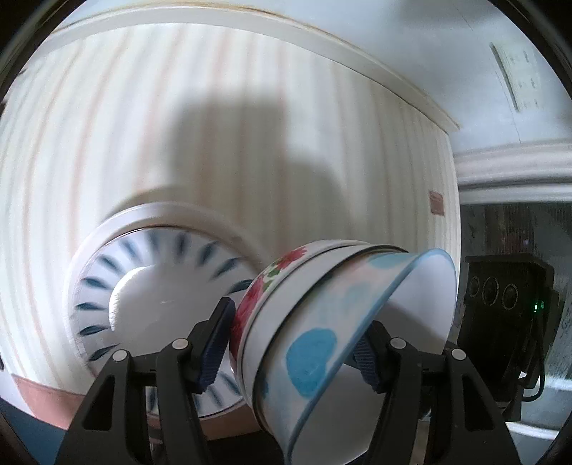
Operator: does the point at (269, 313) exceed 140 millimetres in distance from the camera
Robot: no
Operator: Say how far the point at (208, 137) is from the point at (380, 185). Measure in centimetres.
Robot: 23.5 centimetres
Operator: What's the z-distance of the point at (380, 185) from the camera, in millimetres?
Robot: 288 millimetres
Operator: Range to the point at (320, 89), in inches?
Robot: 9.6 inches
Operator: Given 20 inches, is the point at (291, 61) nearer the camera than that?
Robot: yes
